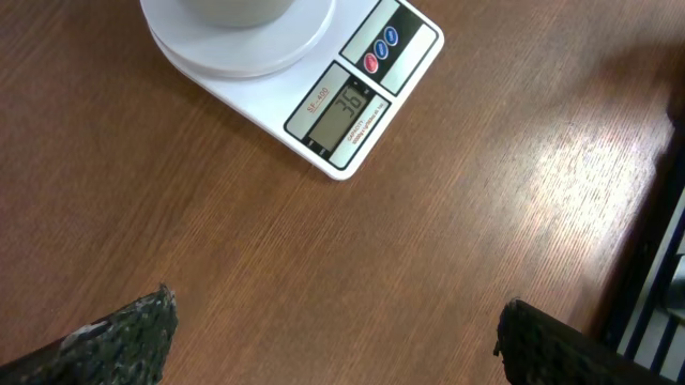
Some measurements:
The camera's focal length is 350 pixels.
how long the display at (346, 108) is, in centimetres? 5.0 centimetres
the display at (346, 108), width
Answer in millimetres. 21 millimetres
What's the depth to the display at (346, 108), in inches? 10.4 inches
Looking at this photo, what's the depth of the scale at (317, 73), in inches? 10.4 inches
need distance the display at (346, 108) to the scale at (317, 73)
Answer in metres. 0.035 metres
